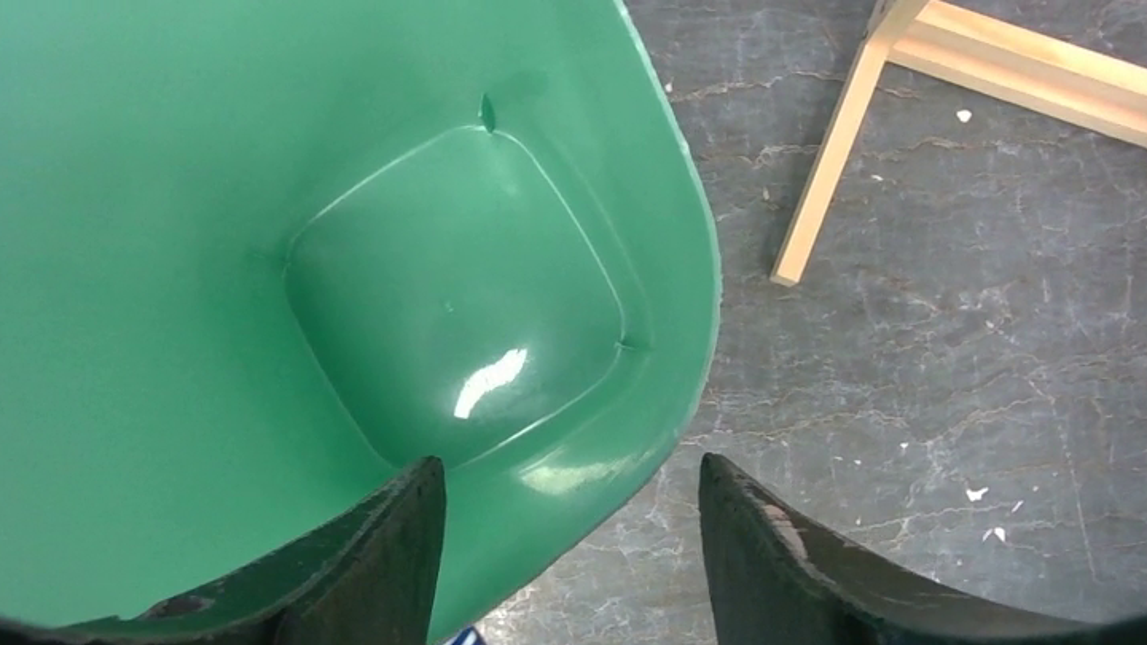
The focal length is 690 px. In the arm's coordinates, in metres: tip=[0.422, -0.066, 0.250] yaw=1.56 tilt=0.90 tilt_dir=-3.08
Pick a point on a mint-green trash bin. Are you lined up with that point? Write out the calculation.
Mint-green trash bin: at (303, 231)
Where the gripper would land, going straight down: (613, 421)
Error right in the picture ~ -0.150 m
Error up in the picture ~ 0.097 m
Picture right, in the arm's axes = (cos(yaw), sin(yaw)) = (cos(1.56), sin(1.56)) = (0.011, 1.000)
Picture up, in the arm's axes = (-sin(yaw), cos(yaw)) = (-1.000, 0.011)
Move = error right * picture right + error up * picture up = -0.150 * (0.011, 1.000) + 0.097 * (-1.000, 0.011) = (-0.099, -0.149) m
New position = tip + move = (0.422, -0.066) + (-0.099, -0.149) = (0.323, -0.215) m
Distance to move = sqrt((-0.099)**2 + (-0.149)**2) = 0.179 m
Lined up (within 0.02 m)? 0.179 >= 0.02, so no
